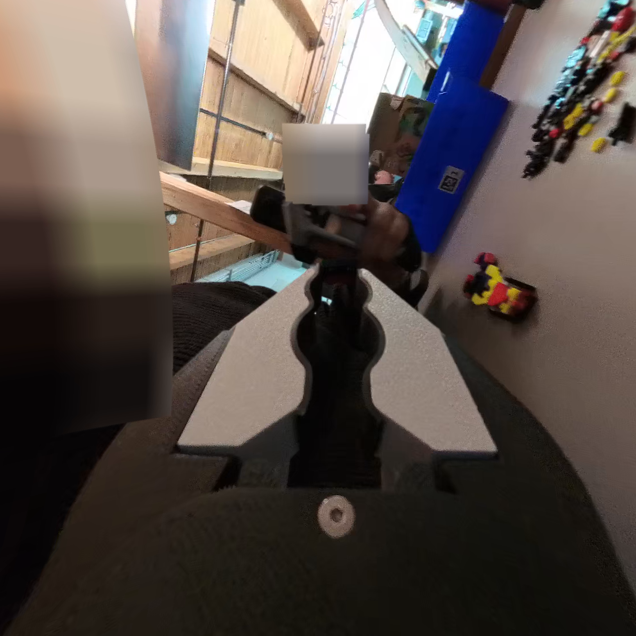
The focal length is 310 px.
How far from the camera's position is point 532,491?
56 millimetres

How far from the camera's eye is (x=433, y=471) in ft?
0.20

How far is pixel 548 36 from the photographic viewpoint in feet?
1.18

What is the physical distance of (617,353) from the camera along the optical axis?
0.368ft

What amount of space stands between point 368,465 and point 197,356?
0.604 feet

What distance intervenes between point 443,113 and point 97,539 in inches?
23.14

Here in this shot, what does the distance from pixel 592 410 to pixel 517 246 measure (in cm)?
15.6

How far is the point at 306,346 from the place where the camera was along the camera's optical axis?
4.24 inches

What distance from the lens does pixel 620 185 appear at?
0.462 feet

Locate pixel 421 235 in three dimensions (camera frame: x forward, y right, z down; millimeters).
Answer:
(569, 199, -156)

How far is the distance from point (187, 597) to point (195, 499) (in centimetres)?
1.5

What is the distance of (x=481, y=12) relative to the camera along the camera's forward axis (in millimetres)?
647

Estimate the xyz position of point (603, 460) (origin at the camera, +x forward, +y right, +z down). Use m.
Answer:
(0.104, 0.098, 0.048)

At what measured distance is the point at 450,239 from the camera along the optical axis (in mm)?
490

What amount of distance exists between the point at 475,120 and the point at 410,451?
56.5 cm

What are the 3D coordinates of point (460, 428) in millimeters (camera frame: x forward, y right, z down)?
(67, 31, 23)

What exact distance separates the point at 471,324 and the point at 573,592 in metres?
0.24

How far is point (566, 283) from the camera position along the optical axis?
156mm
